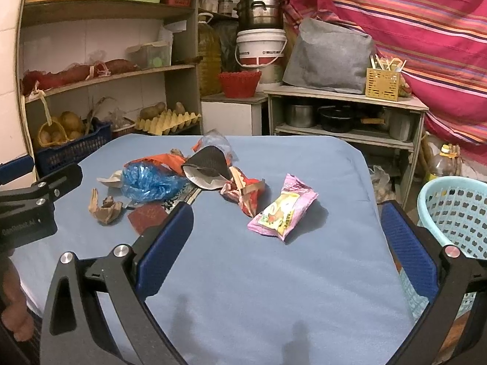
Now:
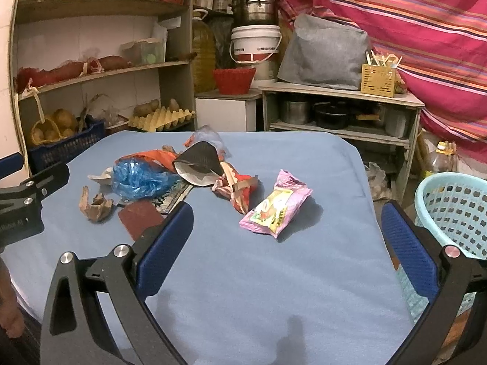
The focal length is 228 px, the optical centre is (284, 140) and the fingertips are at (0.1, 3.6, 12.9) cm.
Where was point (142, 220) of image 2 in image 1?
[152, 222]
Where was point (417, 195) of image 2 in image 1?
[419, 198]
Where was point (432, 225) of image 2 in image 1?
[433, 226]
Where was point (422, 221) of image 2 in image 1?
[423, 224]
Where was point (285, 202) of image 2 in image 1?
[292, 205]
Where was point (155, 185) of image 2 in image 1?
[165, 188]
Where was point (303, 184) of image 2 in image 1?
[309, 188]
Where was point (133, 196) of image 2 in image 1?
[143, 199]
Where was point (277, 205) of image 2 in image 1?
[284, 209]
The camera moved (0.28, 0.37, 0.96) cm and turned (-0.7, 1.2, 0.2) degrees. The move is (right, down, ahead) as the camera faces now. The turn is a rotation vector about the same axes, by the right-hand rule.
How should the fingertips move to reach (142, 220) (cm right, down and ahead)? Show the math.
In image 1: (152, 222)
Lens distortion: too large to triangulate
Depth by eye ≈ 24.5 cm
Right of the camera ≈ -18.9 cm
Down from the camera ≈ 10.6 cm
From the fingertips = (right, down, depth) − fingertips = (-18.9, 10.6, 24.5) − (0.1, 3.6, 12.9) = (-19.0, 7.0, 11.6) cm
If I closed now, would that point be between the fingertips? no
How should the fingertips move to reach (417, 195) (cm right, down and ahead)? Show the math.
In image 1: (419, 198)
Lens distortion: too large to triangulate
Depth by eye ≈ 28.7 cm
Right of the camera ≈ 19.5 cm
Down from the camera ≈ 8.1 cm
From the fingertips = (right, down, depth) − fingertips = (19.5, 8.1, 28.7) − (0.1, 3.6, 12.9) = (19.4, 4.5, 15.8) cm
If I closed now, would that point be between the fingertips? no
